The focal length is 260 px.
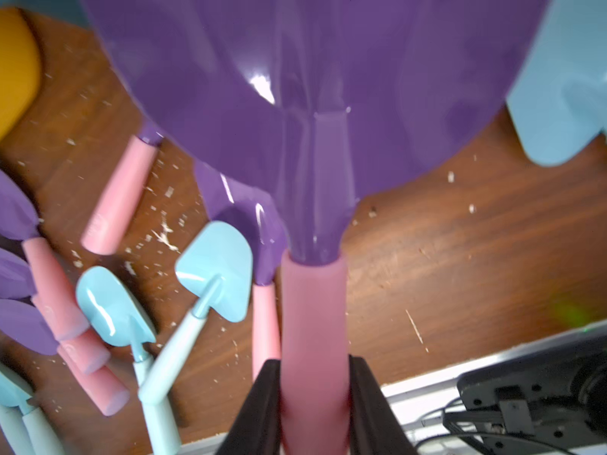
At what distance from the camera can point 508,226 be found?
0.170 metres

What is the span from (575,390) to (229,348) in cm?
26.8

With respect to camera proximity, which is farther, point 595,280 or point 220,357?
point 220,357

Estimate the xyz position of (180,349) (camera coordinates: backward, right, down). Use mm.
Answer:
(-244, -118, 109)

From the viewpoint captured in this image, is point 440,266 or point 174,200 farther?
point 174,200

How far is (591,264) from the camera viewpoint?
162 mm

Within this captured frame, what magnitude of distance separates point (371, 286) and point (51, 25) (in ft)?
1.135

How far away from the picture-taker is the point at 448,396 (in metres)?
0.204

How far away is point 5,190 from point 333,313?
396mm

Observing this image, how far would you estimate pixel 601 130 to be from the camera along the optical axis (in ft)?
0.473

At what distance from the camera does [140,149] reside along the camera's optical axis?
213 mm

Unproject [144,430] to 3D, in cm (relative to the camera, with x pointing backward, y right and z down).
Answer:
(-31.9, -20.0, 23.8)

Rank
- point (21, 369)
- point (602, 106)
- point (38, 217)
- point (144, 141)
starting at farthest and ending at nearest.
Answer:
1. point (21, 369)
2. point (38, 217)
3. point (144, 141)
4. point (602, 106)

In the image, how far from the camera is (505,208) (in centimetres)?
16.8

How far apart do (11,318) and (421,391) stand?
486 millimetres

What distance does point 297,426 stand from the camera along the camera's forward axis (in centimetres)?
7.0

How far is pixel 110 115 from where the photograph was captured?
22.9 cm
